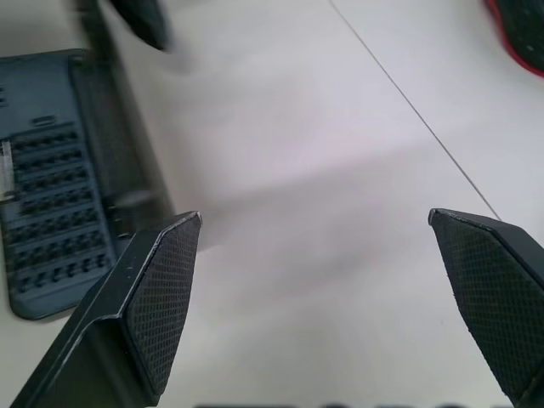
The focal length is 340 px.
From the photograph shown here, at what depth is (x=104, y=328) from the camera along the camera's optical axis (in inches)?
2.20

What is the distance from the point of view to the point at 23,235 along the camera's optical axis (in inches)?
8.08

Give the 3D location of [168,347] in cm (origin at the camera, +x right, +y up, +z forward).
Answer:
(-2.2, -3.2, 7.3)

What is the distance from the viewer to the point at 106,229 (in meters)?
0.21

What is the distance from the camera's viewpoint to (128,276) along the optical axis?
2.47 inches

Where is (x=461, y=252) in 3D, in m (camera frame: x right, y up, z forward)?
(0.049, -0.013, 0.084)

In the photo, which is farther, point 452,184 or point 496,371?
point 452,184

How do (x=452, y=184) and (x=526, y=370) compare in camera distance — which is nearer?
(x=526, y=370)

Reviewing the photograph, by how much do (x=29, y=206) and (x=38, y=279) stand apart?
4.9cm

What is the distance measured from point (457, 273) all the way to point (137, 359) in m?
0.08

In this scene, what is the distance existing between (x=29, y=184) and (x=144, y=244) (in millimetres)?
200

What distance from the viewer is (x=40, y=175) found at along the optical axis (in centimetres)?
22.2

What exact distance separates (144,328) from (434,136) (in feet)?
1.05

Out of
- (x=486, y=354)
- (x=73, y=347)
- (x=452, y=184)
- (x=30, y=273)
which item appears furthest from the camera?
(x=452, y=184)

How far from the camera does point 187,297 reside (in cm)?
8.9

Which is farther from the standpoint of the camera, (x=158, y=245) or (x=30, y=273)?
(x=30, y=273)

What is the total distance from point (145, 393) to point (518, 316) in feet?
0.24

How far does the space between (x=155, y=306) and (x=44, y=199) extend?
19.5 cm

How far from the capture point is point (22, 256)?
200mm

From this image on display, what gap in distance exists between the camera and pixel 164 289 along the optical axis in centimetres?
7.2

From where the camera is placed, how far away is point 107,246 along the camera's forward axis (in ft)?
0.68

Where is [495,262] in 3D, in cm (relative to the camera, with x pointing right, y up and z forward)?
(4.8, -1.3, 7.1)

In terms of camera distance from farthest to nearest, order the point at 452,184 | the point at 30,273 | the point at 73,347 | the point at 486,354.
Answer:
the point at 452,184 → the point at 30,273 → the point at 486,354 → the point at 73,347
